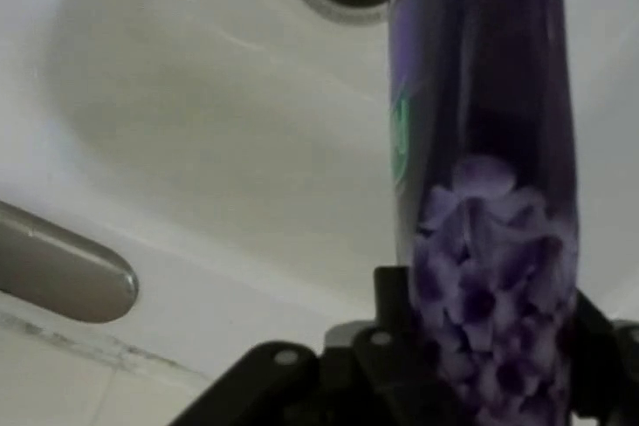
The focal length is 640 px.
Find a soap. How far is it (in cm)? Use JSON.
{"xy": [483, 128], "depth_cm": 12.5}
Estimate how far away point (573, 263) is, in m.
0.13
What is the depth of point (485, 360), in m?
0.13
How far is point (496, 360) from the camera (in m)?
0.13
